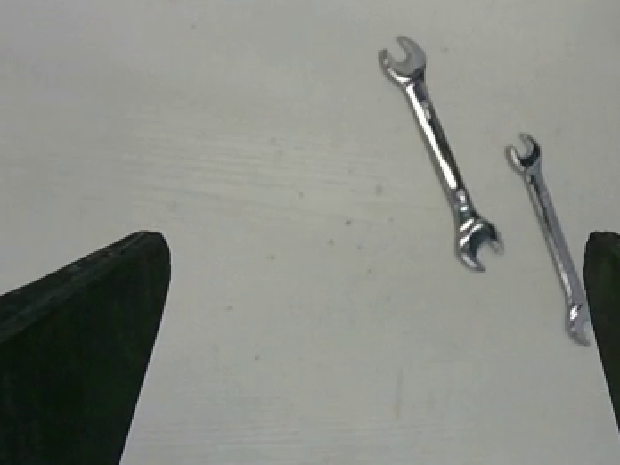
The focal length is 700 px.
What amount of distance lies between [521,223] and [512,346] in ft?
0.258

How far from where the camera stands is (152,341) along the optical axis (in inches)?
5.94

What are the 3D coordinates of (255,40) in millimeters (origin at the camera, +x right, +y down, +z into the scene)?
(-31, -111, 399)

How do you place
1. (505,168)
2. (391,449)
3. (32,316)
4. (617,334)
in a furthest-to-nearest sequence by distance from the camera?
(505,168) > (391,449) > (617,334) > (32,316)

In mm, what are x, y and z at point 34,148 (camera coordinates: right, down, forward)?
(-137, -43, 366)

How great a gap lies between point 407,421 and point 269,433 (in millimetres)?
81

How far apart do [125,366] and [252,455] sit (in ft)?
0.888

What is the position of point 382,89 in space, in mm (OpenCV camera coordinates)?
(44, -87, 419)

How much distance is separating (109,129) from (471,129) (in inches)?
8.49

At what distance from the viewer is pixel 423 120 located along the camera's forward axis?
42.5 cm

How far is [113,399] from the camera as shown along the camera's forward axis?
13.1 cm

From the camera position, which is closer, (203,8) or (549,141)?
(203,8)

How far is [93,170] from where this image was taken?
1.223 feet

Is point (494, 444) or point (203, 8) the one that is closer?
point (203, 8)

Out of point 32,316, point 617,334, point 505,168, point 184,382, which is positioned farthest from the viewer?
point 505,168

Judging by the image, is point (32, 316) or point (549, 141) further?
point (549, 141)

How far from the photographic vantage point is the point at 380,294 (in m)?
0.413

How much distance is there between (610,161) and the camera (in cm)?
46.5

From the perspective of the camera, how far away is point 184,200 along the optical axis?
1.263ft

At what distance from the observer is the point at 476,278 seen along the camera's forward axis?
0.431m

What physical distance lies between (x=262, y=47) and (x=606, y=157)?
249 mm

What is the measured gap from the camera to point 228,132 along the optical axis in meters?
0.393

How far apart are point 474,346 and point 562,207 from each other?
0.112 metres
